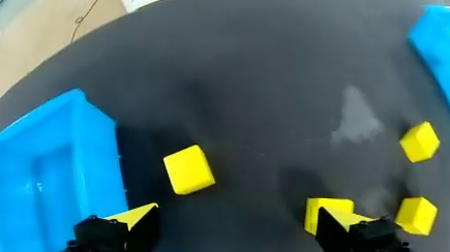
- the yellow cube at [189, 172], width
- Close to 33mm.
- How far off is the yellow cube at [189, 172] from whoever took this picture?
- The camera is 162mm from the yellow cube at [189, 172].
